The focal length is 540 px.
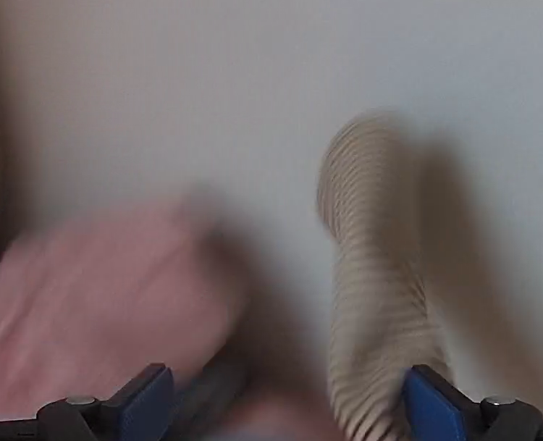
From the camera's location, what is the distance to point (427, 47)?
21.0cm

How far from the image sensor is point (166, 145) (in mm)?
303

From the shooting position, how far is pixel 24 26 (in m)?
0.320

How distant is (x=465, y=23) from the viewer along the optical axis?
198 mm

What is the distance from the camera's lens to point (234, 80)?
0.874 ft

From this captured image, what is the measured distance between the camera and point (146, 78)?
0.293 meters

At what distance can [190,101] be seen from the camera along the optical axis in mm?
285

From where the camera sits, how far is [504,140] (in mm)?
207
